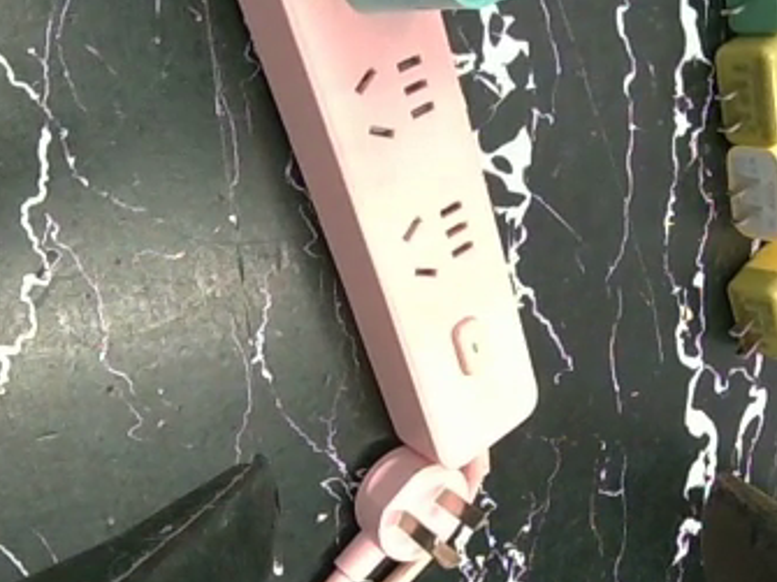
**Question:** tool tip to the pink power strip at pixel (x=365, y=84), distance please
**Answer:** Approximately 12.6 centimetres

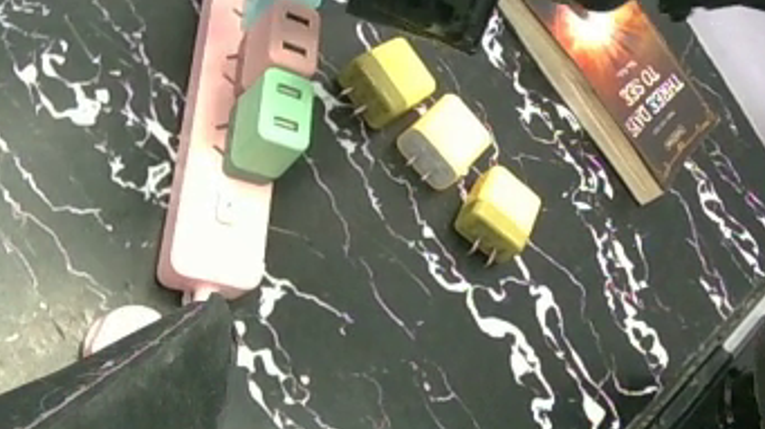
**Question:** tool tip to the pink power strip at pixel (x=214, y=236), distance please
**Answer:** Approximately 29.7 centimetres

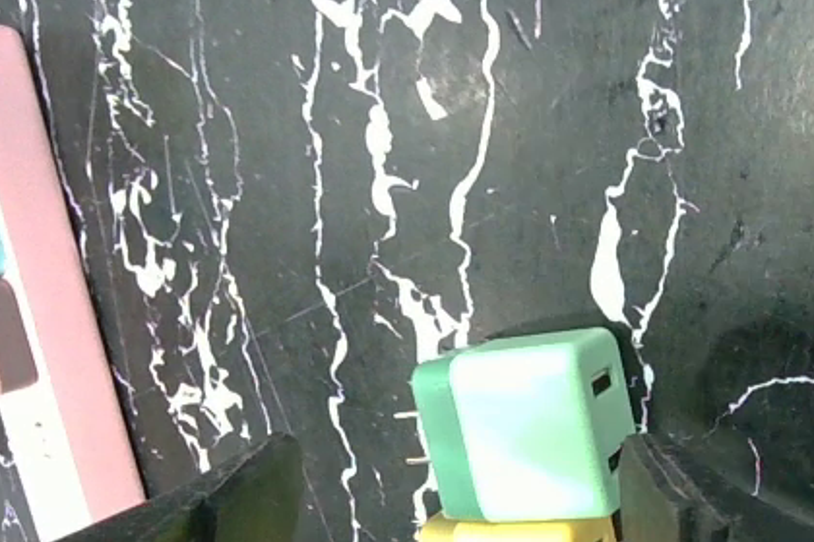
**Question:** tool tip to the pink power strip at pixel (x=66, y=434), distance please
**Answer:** Approximately 20.6 centimetres

